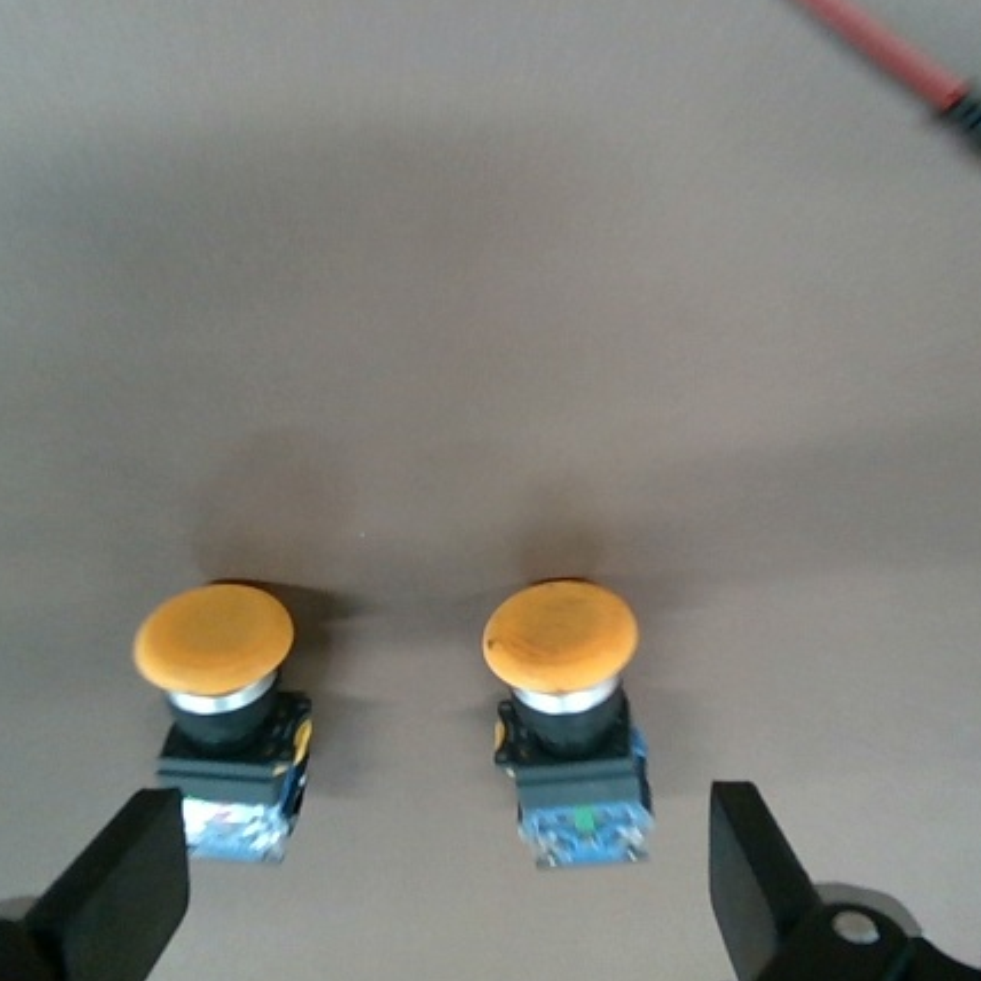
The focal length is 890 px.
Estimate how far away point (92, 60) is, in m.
0.185
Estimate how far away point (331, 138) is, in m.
0.190
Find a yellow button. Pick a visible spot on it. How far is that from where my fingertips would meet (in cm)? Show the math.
Where the fingertips would meet: pixel (453, 804), depth ≈ 16.4 cm
Yellow button: pixel (214, 640), depth ≈ 22.7 cm
Forward = object depth - fingertip depth = 22.7 - 16.4 = 6.3 cm
Right of the fingertips ≈ -6.5 cm
Down from the fingertips ≈ -1.8 cm
Distance = sqrt(forward^2 + right^2 + down^2) = sqrt(6.3^2 + (-6.5)^2 + (-1.8)^2) = 9.2 cm
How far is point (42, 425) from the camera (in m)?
0.225
